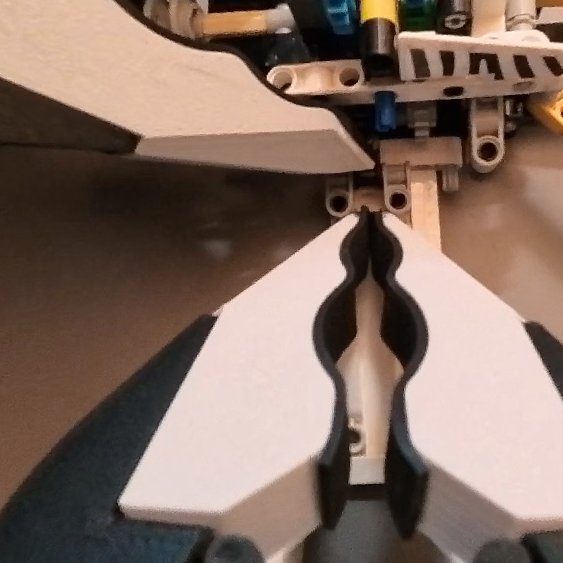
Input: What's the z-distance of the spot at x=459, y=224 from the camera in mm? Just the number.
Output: 155
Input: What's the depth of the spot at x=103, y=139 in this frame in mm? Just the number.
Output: 96
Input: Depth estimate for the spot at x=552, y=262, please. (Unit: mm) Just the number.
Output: 150
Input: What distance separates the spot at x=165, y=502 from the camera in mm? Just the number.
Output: 69
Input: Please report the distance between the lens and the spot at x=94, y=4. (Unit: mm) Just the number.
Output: 92
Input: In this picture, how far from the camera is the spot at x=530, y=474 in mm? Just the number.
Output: 65
